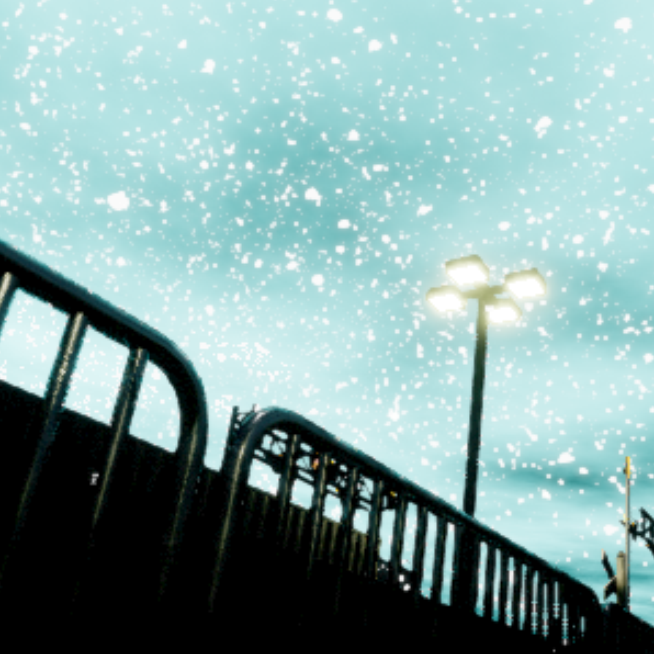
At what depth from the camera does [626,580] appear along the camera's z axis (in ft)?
48.7

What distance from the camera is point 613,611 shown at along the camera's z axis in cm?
257

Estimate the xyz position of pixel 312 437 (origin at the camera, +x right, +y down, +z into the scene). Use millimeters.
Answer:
(-26, 198, 1163)

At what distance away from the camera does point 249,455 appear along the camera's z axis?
102cm

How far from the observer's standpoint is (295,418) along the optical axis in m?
1.13

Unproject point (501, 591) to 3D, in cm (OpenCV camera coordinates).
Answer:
(45, 70, 176)

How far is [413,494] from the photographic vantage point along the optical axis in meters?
1.42

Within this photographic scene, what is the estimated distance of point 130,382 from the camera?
88 cm

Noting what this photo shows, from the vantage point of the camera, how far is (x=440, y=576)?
1.47m

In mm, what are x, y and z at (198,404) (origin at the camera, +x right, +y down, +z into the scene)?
(-178, 117, 956)

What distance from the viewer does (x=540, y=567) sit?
1972mm

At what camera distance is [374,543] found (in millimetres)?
1281
